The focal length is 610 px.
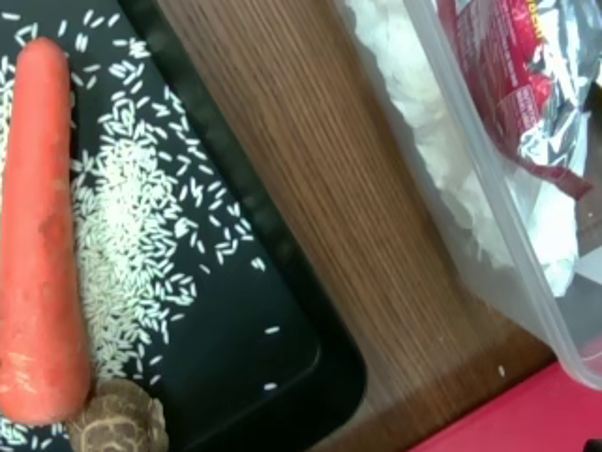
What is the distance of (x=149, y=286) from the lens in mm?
270

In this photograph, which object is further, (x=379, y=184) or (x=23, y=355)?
(x=379, y=184)

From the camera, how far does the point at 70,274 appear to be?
24.1cm

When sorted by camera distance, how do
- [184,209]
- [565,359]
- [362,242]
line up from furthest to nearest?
[362,242], [184,209], [565,359]

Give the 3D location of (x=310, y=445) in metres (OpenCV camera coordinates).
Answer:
(0.004, 0.093, 0.254)

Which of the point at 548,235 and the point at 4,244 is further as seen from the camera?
the point at 548,235

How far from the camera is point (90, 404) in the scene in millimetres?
257

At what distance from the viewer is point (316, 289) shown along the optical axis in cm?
26.0

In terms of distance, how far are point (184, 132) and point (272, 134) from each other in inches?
1.56

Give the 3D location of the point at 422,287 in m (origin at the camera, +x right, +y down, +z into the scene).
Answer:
(0.061, 0.031, 0.306)

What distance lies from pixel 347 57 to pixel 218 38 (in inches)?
2.31

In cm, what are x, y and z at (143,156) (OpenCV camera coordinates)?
(-6.8, -3.0, 26.1)

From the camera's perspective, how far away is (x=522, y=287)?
8.65 inches

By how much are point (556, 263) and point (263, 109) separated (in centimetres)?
14.8

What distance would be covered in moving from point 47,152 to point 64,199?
19 millimetres

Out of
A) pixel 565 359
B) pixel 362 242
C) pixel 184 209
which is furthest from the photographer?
pixel 362 242

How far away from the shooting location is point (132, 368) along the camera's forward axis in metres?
0.274

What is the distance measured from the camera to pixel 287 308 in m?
0.288

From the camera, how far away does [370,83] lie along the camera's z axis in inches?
11.18

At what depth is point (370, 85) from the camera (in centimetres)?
28.4

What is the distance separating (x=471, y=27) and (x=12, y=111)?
18.0 centimetres

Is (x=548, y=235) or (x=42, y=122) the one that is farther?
(x=548, y=235)

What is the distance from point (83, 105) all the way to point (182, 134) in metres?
0.042
